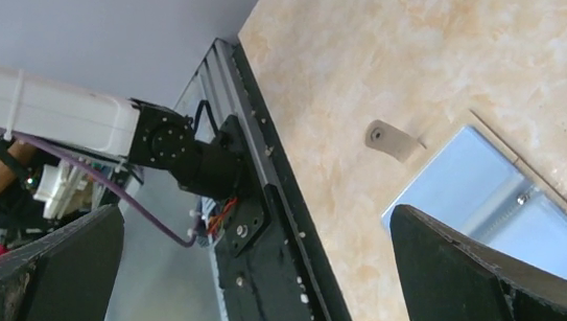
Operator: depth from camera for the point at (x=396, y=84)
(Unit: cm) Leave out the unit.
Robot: 38.7
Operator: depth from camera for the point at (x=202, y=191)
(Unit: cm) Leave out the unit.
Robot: 52.0
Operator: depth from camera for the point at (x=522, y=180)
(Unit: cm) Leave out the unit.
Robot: 27.1
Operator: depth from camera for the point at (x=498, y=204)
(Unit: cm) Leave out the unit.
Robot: 27.8
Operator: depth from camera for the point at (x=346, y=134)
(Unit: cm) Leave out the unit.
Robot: 42.1
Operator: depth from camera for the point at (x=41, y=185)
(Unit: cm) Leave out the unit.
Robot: 136.6
